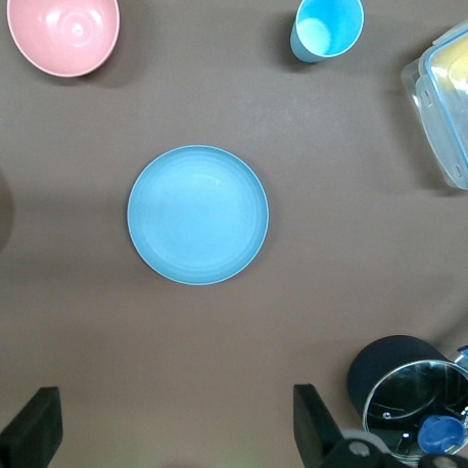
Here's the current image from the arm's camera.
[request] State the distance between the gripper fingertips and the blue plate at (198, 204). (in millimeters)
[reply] 420 mm
